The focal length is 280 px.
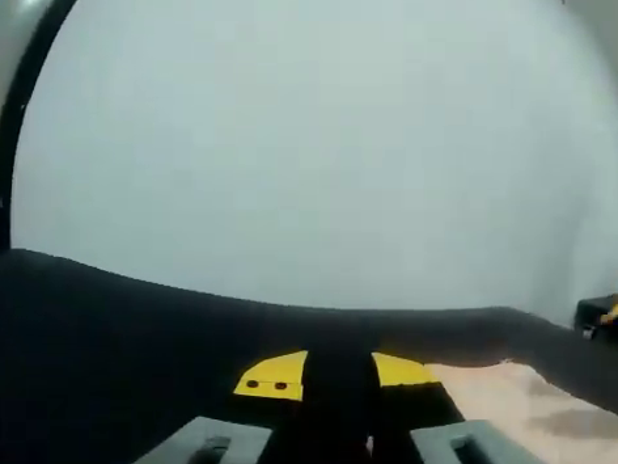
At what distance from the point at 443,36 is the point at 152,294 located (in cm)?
76.1

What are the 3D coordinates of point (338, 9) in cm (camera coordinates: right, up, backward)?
(3.9, 42.6, -40.7)

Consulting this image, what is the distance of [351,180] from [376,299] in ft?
0.744

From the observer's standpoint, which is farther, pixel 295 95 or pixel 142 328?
pixel 295 95

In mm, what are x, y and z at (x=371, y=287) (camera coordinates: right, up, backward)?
(114, -103, -498)

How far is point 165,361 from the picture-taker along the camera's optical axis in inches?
8.57

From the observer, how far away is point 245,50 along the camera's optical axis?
0.387 m

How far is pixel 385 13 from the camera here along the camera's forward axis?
0.427m

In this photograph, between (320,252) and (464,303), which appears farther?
(464,303)

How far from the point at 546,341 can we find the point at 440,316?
0.233m

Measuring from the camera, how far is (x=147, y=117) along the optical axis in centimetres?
36.8

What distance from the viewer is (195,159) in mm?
399

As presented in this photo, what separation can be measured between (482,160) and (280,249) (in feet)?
1.573

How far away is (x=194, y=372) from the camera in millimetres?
215

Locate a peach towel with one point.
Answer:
[551, 421]

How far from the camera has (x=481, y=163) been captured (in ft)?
1.720

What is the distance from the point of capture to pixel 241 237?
1.422 feet

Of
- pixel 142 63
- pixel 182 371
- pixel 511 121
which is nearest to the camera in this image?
pixel 182 371

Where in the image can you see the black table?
[118,337]
